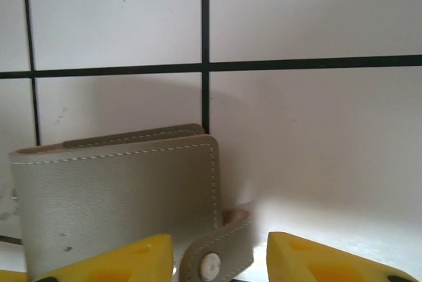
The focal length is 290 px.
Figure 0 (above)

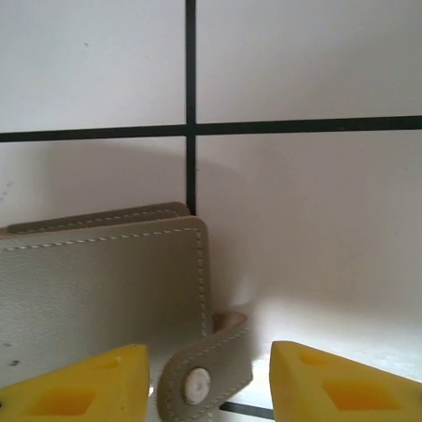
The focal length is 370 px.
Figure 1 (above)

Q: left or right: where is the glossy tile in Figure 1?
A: left
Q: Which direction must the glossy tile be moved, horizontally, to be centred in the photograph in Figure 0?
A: right
